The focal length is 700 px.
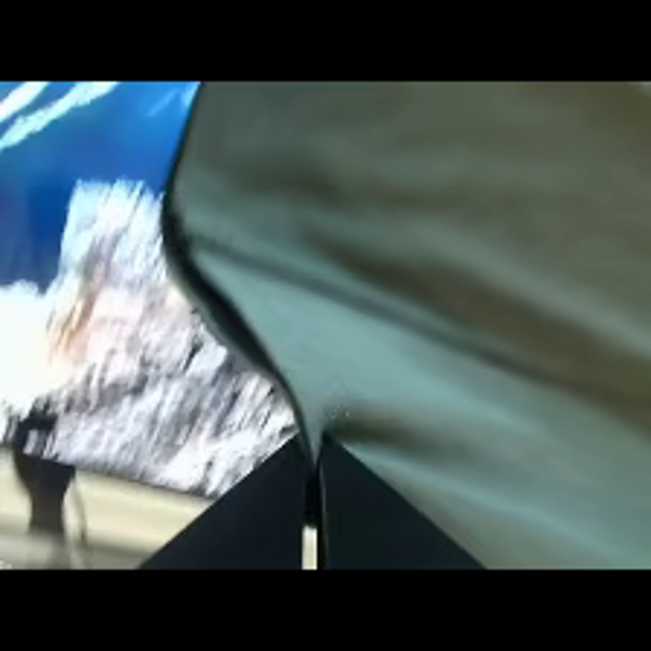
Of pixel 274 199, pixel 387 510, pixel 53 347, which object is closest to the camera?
pixel 387 510

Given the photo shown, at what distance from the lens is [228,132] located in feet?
0.673

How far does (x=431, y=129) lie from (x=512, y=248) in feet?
0.170

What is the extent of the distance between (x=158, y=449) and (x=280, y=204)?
0.147m

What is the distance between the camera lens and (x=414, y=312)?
0.239m

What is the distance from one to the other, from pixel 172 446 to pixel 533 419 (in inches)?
6.08

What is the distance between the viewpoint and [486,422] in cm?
26.8

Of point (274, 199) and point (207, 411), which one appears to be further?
point (207, 411)

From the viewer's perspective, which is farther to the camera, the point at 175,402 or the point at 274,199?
the point at 175,402

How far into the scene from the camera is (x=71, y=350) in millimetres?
294

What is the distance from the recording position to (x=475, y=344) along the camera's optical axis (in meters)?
0.253

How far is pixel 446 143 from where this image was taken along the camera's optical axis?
22.4 centimetres

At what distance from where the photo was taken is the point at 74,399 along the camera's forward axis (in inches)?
11.75

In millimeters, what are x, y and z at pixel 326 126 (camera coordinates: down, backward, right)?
(-63, -210, 7)

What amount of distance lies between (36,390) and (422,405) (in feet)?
0.527

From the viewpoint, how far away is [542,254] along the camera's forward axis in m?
0.248

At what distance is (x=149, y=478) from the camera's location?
312 millimetres

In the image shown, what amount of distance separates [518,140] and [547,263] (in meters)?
0.046

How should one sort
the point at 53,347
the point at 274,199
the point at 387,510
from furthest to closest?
the point at 53,347 > the point at 274,199 > the point at 387,510

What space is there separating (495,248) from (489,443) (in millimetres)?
79

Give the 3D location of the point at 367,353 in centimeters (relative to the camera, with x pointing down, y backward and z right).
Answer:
(0.6, -23.9, 2.2)

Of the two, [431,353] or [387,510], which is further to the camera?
[431,353]

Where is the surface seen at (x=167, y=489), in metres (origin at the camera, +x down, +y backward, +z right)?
(0.069, -0.314, -0.061)
